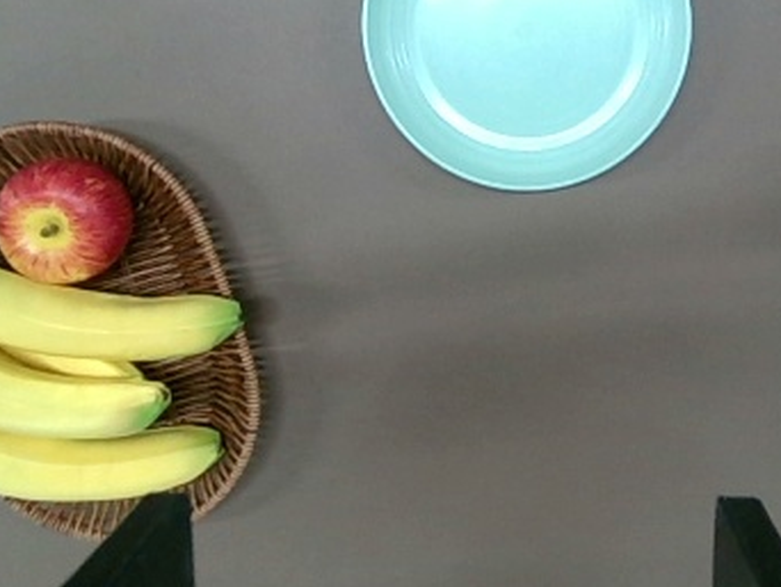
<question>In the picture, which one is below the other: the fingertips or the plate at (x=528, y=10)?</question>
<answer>the fingertips</answer>
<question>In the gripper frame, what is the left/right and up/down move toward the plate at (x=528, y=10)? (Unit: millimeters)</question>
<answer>20 millimetres right, 134 millimetres up</answer>
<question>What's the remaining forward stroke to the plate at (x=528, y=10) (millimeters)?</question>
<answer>397 millimetres</answer>
